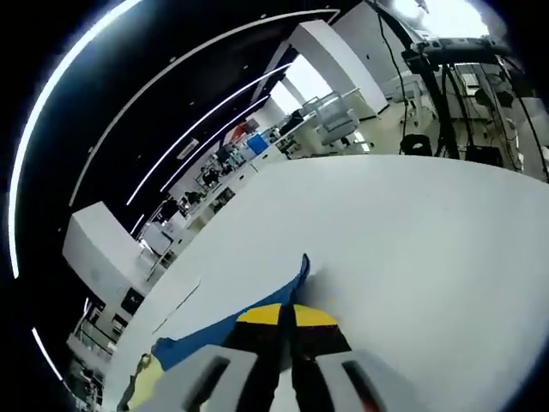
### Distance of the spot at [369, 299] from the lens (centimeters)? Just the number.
14

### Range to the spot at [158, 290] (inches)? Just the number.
30

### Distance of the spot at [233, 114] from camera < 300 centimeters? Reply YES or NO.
NO

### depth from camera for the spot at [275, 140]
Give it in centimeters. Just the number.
229

